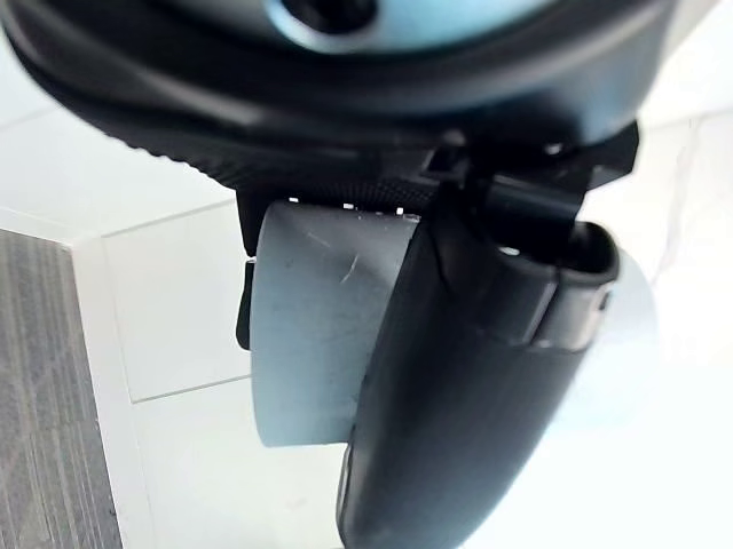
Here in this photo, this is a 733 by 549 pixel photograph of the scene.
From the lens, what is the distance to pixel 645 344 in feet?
0.325

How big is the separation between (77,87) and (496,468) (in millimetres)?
96

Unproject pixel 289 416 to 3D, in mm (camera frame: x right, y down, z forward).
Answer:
(-24, 34, 90)

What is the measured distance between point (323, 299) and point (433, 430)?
0.041 meters

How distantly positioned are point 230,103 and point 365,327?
57 mm

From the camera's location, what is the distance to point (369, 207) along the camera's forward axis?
0.097 meters

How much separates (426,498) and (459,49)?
8.3 centimetres

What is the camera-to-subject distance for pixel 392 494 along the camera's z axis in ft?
0.256

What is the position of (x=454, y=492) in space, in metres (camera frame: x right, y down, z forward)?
(0.016, 0.044, 0.075)

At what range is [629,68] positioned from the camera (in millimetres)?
45

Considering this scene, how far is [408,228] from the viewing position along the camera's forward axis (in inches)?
3.74

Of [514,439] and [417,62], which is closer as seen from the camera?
[417,62]

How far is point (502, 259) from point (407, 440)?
43mm

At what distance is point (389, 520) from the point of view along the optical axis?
0.267 feet

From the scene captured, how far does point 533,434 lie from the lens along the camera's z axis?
6.9 cm

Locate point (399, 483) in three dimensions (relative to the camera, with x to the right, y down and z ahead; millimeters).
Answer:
(4, 43, 76)

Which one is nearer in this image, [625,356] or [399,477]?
[399,477]

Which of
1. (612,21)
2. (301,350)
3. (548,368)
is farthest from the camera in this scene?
(301,350)

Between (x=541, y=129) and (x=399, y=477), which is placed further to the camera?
(x=399, y=477)

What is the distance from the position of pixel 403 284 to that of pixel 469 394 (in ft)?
0.078

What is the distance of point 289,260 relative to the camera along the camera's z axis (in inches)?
3.54

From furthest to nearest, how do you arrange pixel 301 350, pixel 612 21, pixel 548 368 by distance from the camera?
pixel 301 350 → pixel 548 368 → pixel 612 21

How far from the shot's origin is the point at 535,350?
0.058m
